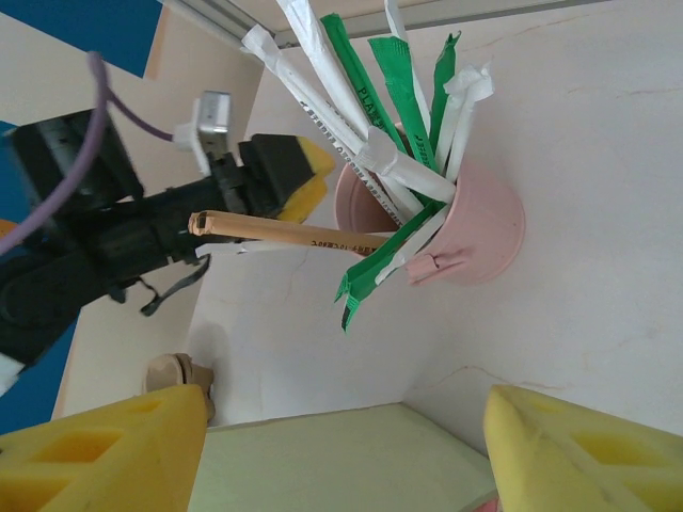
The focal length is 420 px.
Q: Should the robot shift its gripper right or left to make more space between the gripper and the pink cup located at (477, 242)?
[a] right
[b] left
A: b
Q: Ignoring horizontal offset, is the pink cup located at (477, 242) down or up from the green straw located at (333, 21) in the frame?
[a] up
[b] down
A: b
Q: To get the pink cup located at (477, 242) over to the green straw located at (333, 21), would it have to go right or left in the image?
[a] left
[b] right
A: a
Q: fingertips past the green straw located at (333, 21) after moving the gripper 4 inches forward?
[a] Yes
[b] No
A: b
